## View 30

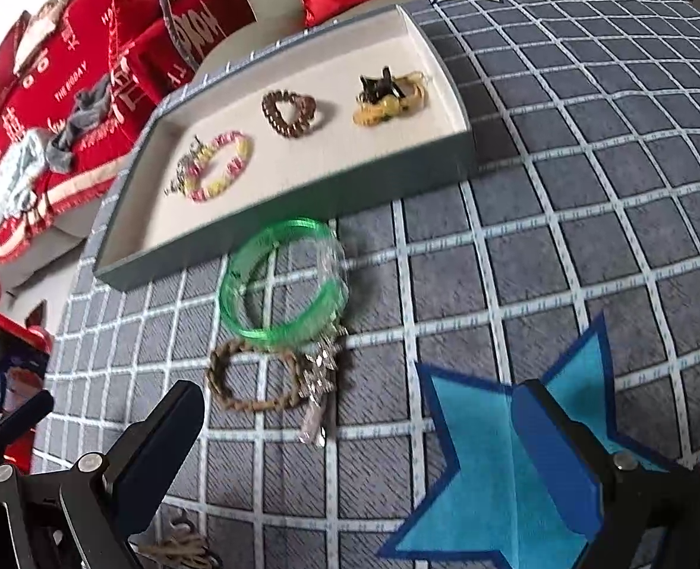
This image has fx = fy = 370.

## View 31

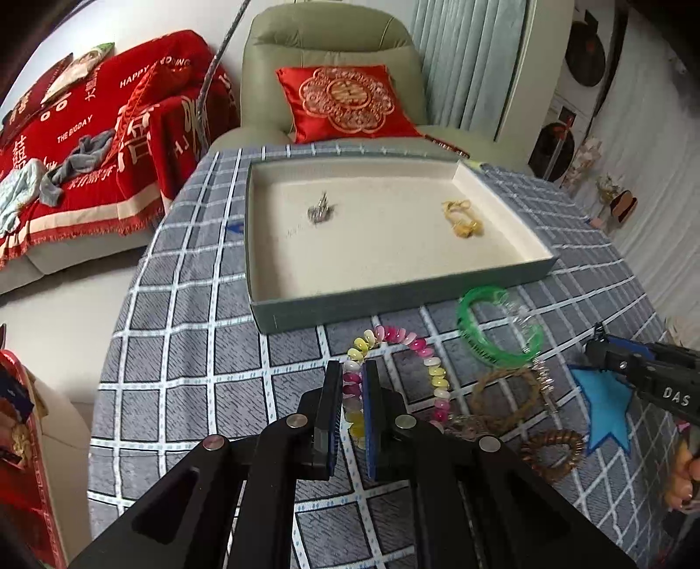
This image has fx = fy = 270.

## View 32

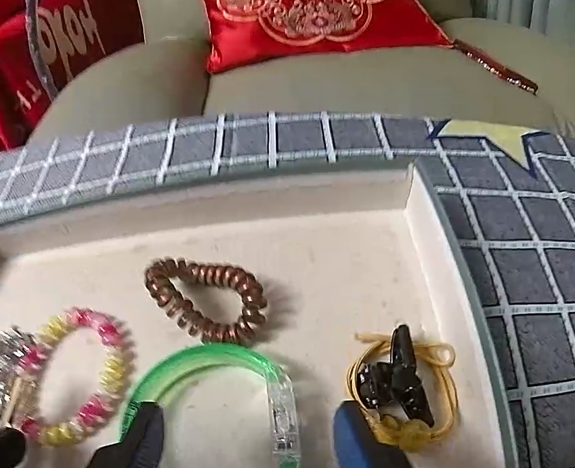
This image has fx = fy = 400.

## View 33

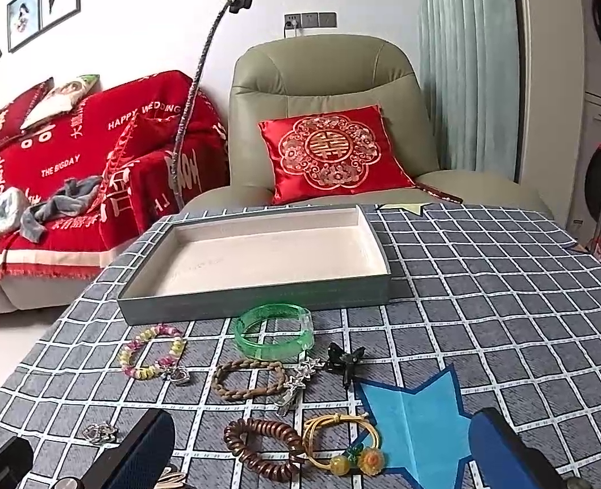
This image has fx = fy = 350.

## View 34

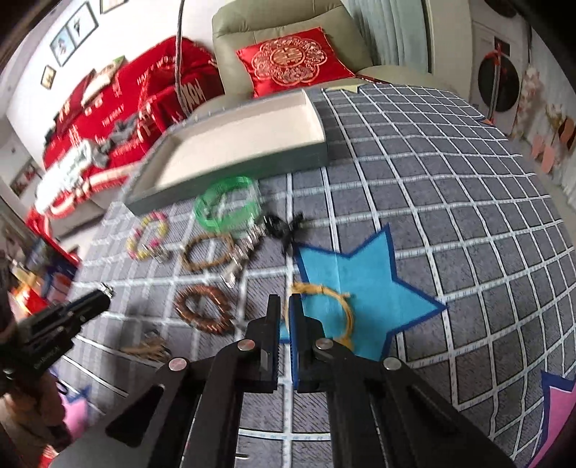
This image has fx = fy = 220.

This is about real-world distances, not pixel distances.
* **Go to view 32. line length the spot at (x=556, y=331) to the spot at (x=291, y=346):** 14.0 centimeters
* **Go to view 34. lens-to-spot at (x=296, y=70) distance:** 66.3 centimeters
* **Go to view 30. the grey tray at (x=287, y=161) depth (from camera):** 25.1 centimeters
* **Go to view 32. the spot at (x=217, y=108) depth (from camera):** 54.7 centimeters
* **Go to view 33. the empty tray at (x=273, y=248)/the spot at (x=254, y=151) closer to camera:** the empty tray at (x=273, y=248)
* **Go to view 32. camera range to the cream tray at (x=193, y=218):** 22.0 centimeters
